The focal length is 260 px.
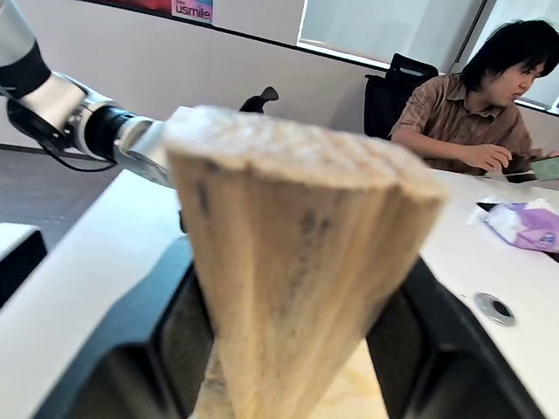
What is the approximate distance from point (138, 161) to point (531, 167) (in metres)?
1.093

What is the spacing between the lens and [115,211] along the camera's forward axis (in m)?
0.339

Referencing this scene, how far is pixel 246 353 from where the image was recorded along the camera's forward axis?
73 mm

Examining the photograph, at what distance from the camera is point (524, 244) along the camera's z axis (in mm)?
456

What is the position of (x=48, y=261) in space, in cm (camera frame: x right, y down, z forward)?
(-23.8, 4.0, 26.8)

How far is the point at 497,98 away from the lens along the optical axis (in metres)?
0.877

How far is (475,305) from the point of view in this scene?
0.320 meters

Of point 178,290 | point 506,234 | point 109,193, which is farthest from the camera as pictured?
point 506,234

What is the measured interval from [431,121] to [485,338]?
1.085 m

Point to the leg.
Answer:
[298,288]

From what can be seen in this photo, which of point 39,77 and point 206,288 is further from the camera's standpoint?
point 39,77

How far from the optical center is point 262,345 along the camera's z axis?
2.76 inches

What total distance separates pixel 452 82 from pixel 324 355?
1149 millimetres

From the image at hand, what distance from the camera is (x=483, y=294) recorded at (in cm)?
33.7

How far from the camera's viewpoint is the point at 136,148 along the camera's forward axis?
0.281 m

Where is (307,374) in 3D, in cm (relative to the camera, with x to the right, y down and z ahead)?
(0.7, 4.5, 7.9)

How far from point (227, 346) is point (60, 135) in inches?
13.45
